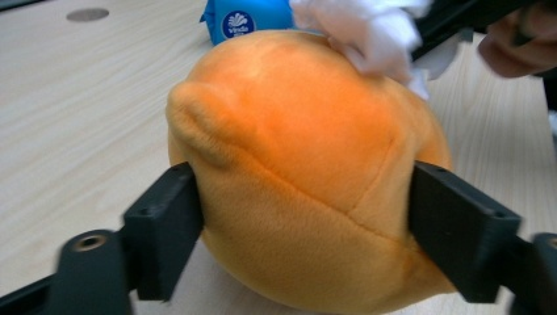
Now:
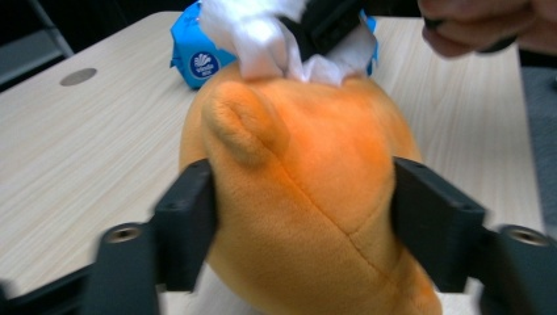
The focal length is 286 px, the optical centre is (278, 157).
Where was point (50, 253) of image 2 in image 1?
[55, 192]
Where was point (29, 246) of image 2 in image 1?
[30, 180]
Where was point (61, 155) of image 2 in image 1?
[67, 92]
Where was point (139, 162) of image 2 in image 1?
[158, 113]
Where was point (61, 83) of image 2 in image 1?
[67, 17]
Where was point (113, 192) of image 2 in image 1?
[128, 139]
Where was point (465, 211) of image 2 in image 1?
on the gripper
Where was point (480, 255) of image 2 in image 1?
on the gripper
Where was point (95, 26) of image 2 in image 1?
out of view
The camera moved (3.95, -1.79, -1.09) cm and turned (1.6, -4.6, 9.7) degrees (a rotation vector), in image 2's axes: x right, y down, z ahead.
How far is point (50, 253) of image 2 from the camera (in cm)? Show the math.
Match in image 1: (55, 192)
Lens distortion: small
With the camera's turn undone = (55, 192) rotated by (-1.6, 4.6, -9.7) degrees = (98, 231)
Parallax in x = 98 - 50 = 48 px
Pixels from centre = 98 - 278 = -180 px
Depth = (focal length * move right - pixels from centre * move ahead) / parallax = (286 * 3.95 - (-180) * (-1.09)) / 48 = (1129.7 - 196.2) / 48 = 933.5 / 48 = 19.4 cm
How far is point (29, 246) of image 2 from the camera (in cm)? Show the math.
Match in image 1: (30, 180)
Lens distortion: small
With the camera's turn undone = (30, 180) rotated by (-1.6, 4.6, -9.7) degrees = (74, 224)
Parallax in x = 74 - 29 = 45 px
Pixels from centre = 74 - 278 = -204 px
Depth = (focal length * move right - pixels from centre * move ahead) / parallax = (286 * 3.95 - (-204) * (-1.09)) / 45 = (1129.7 - 222.36) / 45 = 907.34 / 45 = 20.2 cm
